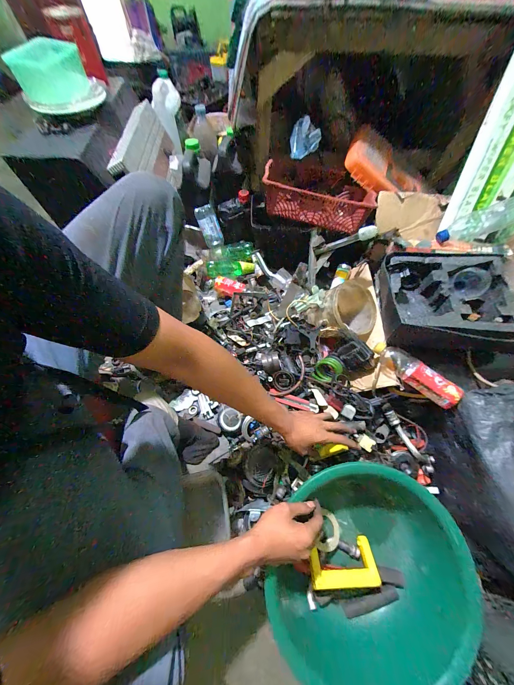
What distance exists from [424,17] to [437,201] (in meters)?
0.40

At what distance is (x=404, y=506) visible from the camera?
510 mm

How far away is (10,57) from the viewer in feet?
1.98

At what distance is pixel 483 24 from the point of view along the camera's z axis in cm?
56.4

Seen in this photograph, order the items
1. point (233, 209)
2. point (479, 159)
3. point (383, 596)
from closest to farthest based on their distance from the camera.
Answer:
point (383, 596) → point (479, 159) → point (233, 209)

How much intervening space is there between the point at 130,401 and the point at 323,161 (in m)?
1.06

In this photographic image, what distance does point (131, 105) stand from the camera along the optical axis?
79.1cm

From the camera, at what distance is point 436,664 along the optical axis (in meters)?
0.40

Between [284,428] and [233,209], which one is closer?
[284,428]

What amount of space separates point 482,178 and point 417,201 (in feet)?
0.46

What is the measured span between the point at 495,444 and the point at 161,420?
2.200 ft

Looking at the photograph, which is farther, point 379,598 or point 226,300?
point 226,300

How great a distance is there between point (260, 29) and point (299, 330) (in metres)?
0.70

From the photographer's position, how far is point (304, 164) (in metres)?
0.91

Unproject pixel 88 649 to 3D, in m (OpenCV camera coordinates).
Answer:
(-0.169, 0.309, 0.237)

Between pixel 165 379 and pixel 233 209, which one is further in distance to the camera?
pixel 233 209

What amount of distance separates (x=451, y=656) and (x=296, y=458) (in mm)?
383

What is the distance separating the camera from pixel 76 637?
239mm

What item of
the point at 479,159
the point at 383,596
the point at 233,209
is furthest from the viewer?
the point at 233,209

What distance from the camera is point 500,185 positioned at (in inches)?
24.69

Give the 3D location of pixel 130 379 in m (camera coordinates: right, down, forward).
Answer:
(-0.394, 0.117, 0.736)

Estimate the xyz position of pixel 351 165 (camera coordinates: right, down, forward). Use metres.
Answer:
(0.286, -0.537, 0.717)

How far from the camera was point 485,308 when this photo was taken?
0.56 meters
